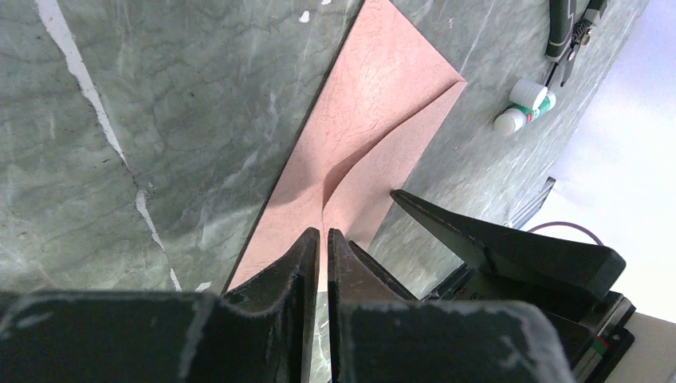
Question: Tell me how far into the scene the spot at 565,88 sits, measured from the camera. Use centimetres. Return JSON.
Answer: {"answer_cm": 38}

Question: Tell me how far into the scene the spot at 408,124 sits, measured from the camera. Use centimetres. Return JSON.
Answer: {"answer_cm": 20}

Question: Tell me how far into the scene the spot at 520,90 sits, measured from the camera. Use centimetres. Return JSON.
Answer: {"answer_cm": 27}

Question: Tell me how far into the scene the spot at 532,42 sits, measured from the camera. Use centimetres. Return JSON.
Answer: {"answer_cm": 26}

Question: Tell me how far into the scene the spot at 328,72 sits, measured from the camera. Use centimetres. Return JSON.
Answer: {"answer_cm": 14}

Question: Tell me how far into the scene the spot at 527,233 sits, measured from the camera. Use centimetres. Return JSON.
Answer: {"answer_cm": 18}

